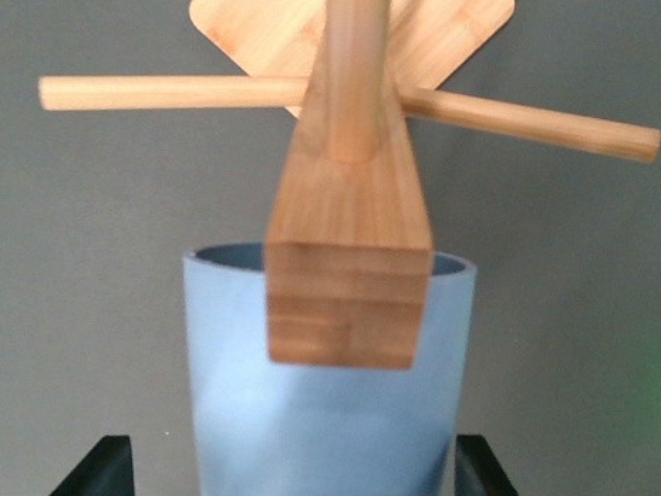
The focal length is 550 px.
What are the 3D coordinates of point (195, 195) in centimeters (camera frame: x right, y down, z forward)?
(-11.2, -4.4, 45.6)

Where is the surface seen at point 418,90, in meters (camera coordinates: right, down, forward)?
(0.028, -0.051, 0.179)

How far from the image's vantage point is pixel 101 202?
46.2 cm

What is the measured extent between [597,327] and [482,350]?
4.16 inches

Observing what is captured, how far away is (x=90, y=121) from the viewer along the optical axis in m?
0.43

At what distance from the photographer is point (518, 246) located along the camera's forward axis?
0.47 metres

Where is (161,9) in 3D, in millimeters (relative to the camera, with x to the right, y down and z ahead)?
(-118, -166, 382)

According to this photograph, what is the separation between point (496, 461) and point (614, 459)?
1.866 feet

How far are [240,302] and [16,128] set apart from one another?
0.40m

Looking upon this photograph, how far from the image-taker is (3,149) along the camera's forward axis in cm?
44.1

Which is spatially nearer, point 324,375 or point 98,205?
point 324,375

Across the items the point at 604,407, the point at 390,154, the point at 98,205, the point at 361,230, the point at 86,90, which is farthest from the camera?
the point at 604,407

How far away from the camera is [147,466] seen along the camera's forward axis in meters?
0.64

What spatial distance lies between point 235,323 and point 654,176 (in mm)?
420

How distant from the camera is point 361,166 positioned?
10.6cm

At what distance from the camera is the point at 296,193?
3.80 inches

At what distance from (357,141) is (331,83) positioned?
1.2cm

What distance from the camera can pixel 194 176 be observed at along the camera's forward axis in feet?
1.47

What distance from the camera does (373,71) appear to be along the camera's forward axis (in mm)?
97

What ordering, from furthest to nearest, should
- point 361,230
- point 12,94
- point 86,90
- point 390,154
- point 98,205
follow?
1. point 98,205
2. point 12,94
3. point 86,90
4. point 390,154
5. point 361,230

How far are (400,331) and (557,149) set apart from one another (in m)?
0.38

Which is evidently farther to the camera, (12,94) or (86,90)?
(12,94)
